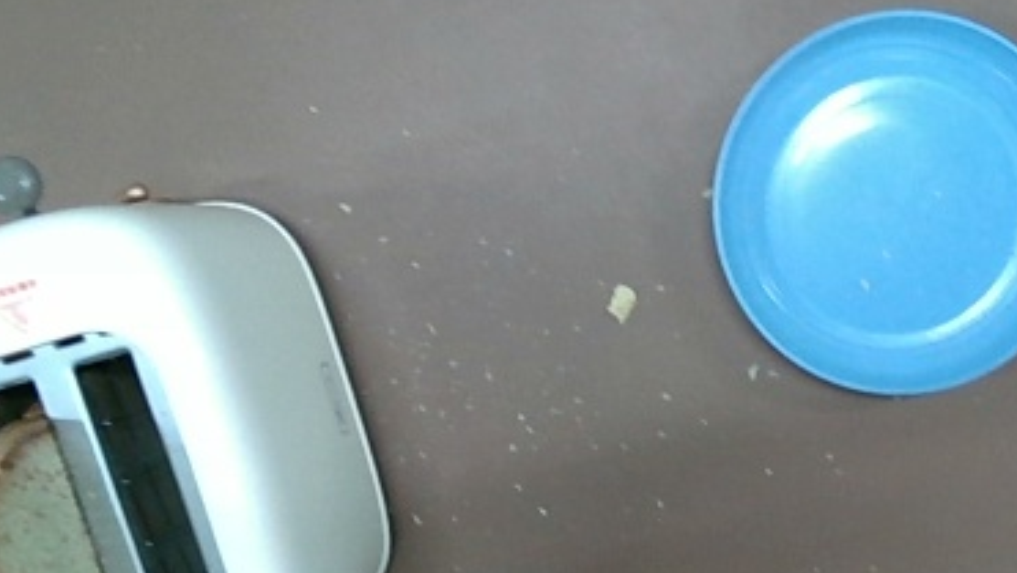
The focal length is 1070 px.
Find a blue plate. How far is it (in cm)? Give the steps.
Pixel: (905, 174)
Edge pixels: (901, 12), (901, 393)
Span in the image = 393 - 12 = 381 px
Physical span ≈ 19.9 cm
Depth = focal length · physical span / span in the image = 1070 · 19.9 / 381 = 55.9 cm
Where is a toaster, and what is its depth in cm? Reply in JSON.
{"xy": [163, 324], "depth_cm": 41.7}
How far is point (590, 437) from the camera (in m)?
0.588
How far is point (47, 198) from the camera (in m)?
0.572
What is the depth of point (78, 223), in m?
0.416
